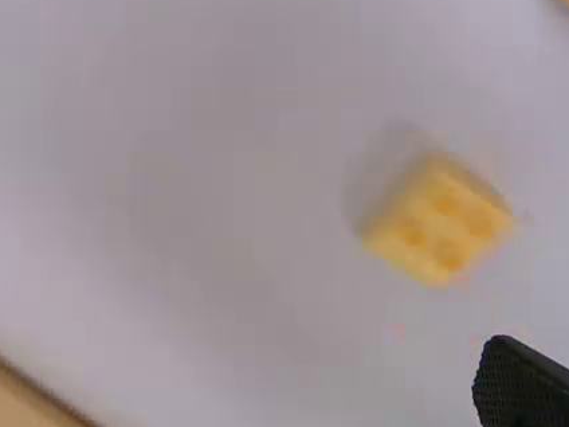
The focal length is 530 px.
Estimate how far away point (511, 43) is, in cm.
17.3
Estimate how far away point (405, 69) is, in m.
0.184
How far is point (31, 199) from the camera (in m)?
0.248
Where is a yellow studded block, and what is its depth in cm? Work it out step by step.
Position in the image: (443, 219)
Endpoints: (403, 267), (478, 180)
Size in the image = √((478 - 403)² + (267 - 180)²) = 115 px
True size ≈ 4.2 cm
Depth = focal length · true size / size in the image = 530 · 4.2 / 115 = 19.4 cm
